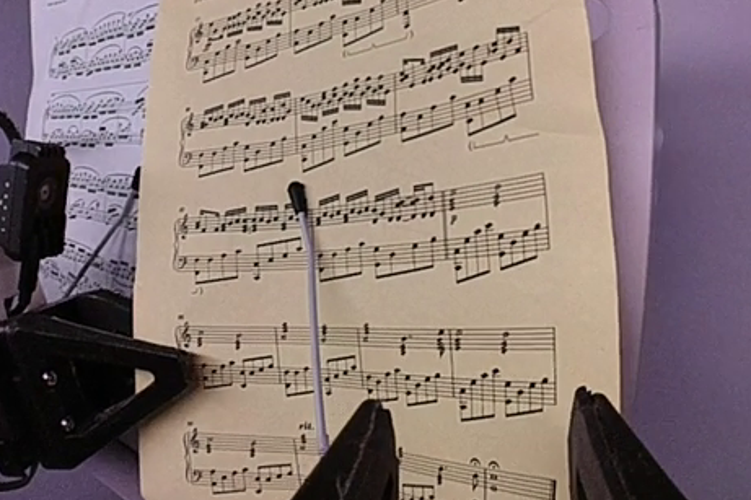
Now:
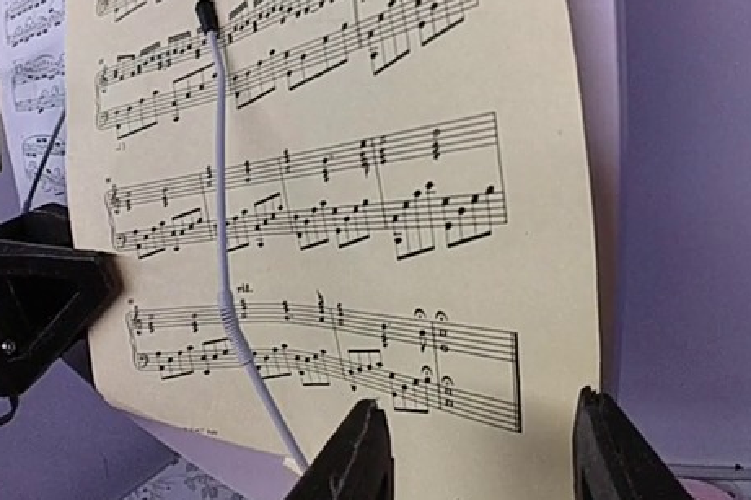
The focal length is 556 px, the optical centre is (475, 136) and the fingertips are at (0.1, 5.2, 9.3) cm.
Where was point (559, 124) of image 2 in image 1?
[602, 344]
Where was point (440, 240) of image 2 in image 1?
[500, 411]
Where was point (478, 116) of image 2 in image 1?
[541, 328]
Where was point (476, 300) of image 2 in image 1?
[525, 456]
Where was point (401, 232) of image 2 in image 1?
[467, 401]
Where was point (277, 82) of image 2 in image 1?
[364, 269]
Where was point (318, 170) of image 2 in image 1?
[396, 344]
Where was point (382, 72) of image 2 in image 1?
[463, 282]
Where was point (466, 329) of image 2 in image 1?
[514, 476]
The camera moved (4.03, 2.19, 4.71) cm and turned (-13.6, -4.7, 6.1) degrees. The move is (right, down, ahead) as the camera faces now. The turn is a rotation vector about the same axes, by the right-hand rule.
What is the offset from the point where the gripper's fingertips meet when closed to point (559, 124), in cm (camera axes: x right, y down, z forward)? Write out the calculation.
In image 1: (602, 344)
Lens distortion: too large to triangulate
Depth by eye ≈ 10.8 cm
Right of the camera = (x − centre x) × depth / focal length = (559 − 475) × 10.8 / 556 = 1.6 cm
Down from the camera = (y − centre y) × depth / focal length = (124 − 136) × 10.8 / 556 = -0.2 cm
From the fingertips = (right, down, depth) − fingertips = (1.6, -0.2, 10.8) − (0.1, 5.2, 9.3) = (1.5, -5.4, 1.5) cm
Between the fingers? no
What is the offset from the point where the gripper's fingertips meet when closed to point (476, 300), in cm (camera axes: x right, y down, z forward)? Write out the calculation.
In image 1: (525, 456)
Lens distortion: too large to triangulate
Depth by eye ≈ 12.0 cm
Right of the camera = (x − centre x) × depth / focal length = (476 − 475) × 12.0 / 556 = 0.0 cm
Down from the camera = (y − centre y) × depth / focal length = (300 − 136) × 12.0 / 556 = 3.5 cm
From the fingertips = (right, down, depth) − fingertips = (0.0, 3.5, 12.0) − (0.1, 5.2, 9.3) = (-0.1, -1.7, 2.7) cm
Between the fingers? no
